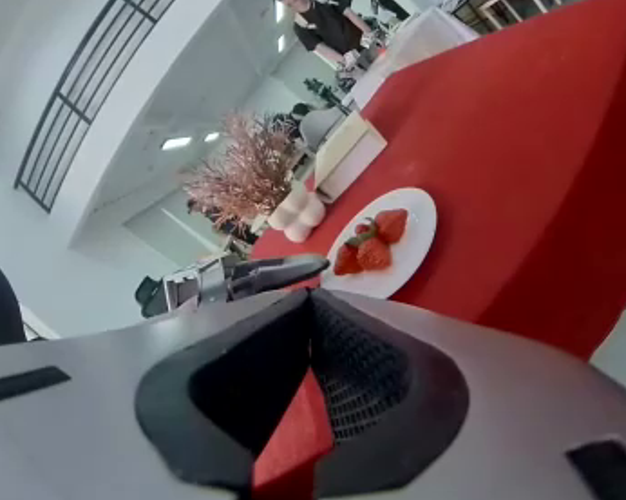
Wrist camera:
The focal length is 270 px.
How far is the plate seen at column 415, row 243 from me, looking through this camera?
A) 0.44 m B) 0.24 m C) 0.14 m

B)

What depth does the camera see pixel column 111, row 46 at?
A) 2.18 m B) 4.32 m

A)

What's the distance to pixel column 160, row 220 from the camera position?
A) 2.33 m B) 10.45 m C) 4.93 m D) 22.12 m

C)

